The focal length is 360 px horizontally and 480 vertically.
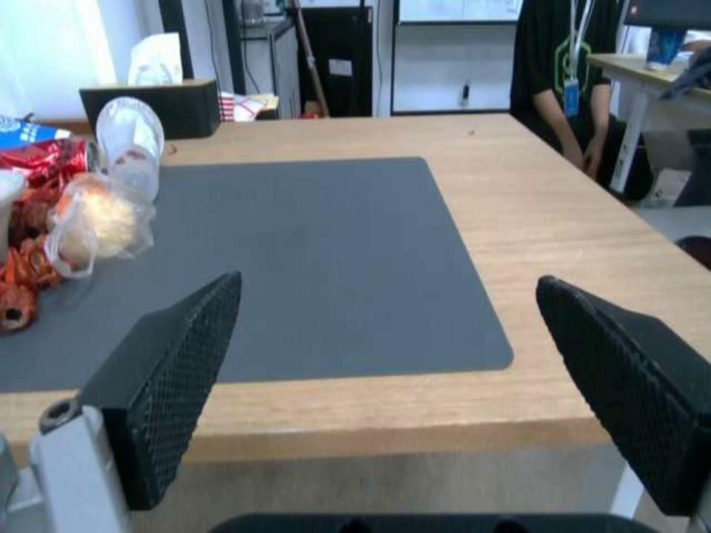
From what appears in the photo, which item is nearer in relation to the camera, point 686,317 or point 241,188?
point 686,317

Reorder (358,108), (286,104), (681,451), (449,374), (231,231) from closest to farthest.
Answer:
(681,451)
(449,374)
(231,231)
(286,104)
(358,108)

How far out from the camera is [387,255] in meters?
0.363

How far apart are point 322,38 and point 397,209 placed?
7.954 feet

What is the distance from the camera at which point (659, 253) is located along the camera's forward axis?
345 millimetres

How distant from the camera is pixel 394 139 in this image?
652mm

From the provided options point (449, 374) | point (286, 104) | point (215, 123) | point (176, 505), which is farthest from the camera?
point (286, 104)

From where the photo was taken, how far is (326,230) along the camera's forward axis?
0.405 m

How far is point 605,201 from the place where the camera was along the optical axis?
0.433 m

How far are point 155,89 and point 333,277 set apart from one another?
1.752 feet

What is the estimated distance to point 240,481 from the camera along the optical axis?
1006 mm

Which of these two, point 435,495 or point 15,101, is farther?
point 435,495

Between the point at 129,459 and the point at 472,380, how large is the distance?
22.0cm

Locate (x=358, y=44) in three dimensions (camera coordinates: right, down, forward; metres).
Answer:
(0.007, -1.194, 2.540)

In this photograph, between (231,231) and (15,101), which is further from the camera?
(15,101)

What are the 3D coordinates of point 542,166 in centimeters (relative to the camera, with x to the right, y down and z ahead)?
(27.2, -11.2, 52.3)

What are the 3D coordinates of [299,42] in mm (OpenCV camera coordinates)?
(-410, -1208, 2542)

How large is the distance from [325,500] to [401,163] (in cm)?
73.5

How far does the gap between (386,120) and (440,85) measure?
7.402 feet

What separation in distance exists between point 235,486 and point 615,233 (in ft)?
3.277

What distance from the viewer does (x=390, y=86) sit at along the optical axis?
2.595 meters

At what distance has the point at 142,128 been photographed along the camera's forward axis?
49.2cm

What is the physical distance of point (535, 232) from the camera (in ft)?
1.264
